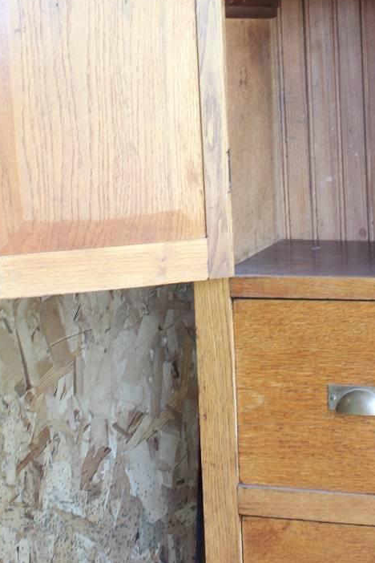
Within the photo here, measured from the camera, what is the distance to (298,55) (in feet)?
6.83

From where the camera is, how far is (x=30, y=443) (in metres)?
2.36

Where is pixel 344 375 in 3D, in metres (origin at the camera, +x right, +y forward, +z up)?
(0.23, 1.74, -0.14)

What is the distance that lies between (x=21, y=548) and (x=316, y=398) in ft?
2.88

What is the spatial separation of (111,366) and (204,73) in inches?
35.4

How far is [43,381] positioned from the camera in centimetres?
234

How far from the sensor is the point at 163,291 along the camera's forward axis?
2300 millimetres

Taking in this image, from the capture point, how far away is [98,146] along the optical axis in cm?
158

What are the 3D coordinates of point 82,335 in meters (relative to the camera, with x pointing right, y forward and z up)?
(-0.21, 2.33, -0.11)

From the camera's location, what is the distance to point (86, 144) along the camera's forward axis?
5.18ft

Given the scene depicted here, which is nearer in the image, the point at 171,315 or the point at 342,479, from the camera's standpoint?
the point at 342,479

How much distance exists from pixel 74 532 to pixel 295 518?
26.8 inches

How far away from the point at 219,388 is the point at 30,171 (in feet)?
1.53

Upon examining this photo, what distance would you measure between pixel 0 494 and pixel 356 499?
88 centimetres

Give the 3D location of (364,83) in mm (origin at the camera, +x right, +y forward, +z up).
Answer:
(320, 2064, 355)

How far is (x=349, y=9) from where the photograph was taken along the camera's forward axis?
6.72ft

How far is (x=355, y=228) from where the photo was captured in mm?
2112

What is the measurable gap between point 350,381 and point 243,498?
255 millimetres

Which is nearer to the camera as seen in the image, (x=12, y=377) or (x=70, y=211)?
(x=70, y=211)

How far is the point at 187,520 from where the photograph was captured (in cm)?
232

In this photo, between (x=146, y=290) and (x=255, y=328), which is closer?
(x=255, y=328)
